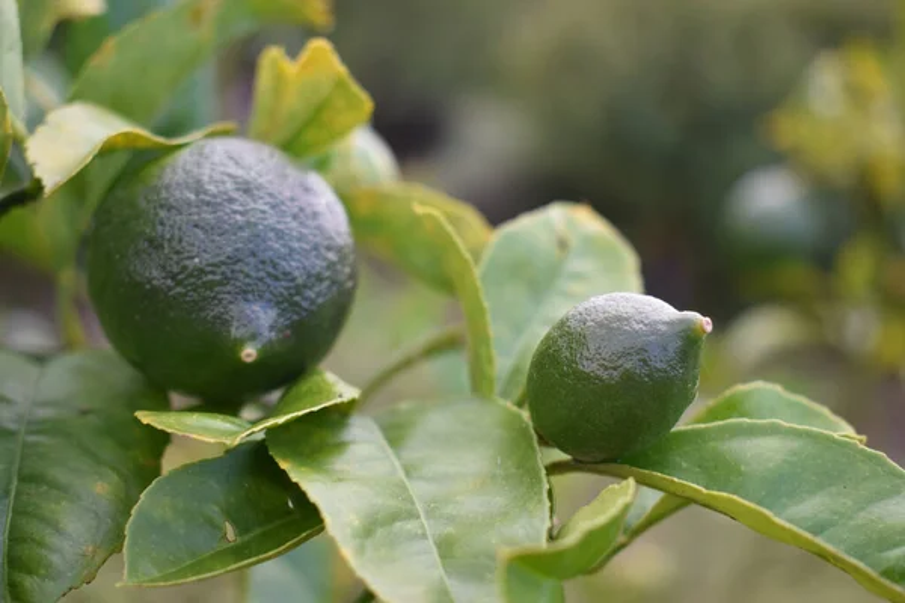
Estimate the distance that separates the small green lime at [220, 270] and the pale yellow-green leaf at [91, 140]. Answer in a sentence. I'd say 3.8 centimeters.
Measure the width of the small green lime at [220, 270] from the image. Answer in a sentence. My estimate is 5.2 centimeters.
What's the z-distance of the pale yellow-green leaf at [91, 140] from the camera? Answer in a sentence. It's roughly 28.5 centimeters from the lens.
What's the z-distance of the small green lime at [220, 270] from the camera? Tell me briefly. About 27.9 centimeters.
